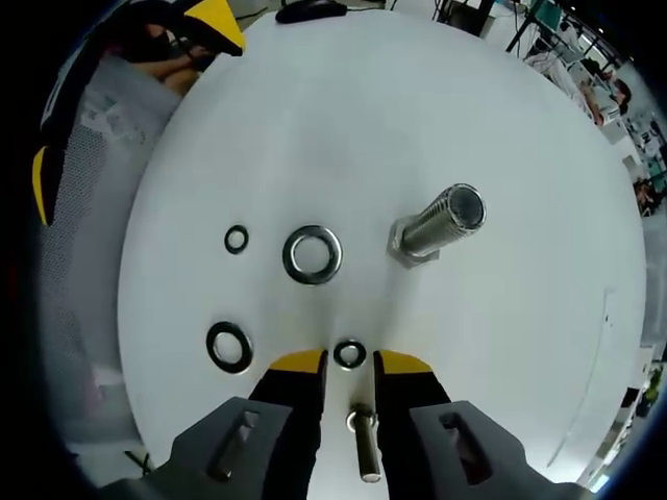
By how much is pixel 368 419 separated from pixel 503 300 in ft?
0.40

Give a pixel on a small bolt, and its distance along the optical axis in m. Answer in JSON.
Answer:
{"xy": [362, 443], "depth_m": 0.086}

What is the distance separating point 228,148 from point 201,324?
0.13 metres

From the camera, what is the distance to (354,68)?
15.6 centimetres

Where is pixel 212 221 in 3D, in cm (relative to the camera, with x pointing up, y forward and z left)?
(2.3, 13.4, 9.0)

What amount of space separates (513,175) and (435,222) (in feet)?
0.46

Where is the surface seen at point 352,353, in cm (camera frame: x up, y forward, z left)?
(-5.8, 12.2, -0.7)

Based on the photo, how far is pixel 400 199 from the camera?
135mm

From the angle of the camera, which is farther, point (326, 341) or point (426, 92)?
point (426, 92)

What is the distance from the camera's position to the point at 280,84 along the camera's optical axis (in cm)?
15.3

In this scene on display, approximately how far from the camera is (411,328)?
0.12 m

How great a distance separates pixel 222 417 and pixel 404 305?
0.11m

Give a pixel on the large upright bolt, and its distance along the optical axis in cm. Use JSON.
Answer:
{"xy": [438, 224], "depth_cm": 7.6}

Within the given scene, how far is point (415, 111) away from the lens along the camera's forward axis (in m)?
0.15

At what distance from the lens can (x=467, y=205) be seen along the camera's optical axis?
0.07 m

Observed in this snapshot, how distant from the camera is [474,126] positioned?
0.15 metres

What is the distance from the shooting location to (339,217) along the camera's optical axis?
13.3 centimetres

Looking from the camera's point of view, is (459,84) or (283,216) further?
(459,84)
